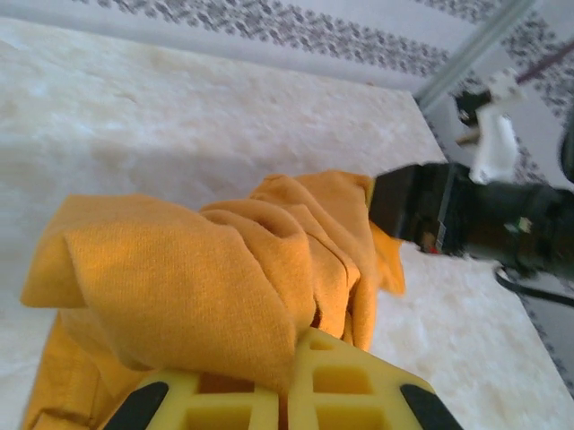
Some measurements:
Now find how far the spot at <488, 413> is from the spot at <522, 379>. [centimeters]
approximately 10.0 centimeters
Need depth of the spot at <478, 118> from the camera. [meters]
approximately 0.251 meters
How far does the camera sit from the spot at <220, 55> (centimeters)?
approximately 58.5 centimeters
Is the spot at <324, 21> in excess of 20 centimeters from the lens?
yes
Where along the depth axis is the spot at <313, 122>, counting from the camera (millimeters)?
approximately 594 millimeters
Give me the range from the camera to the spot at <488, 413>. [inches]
approximately 18.0 inches
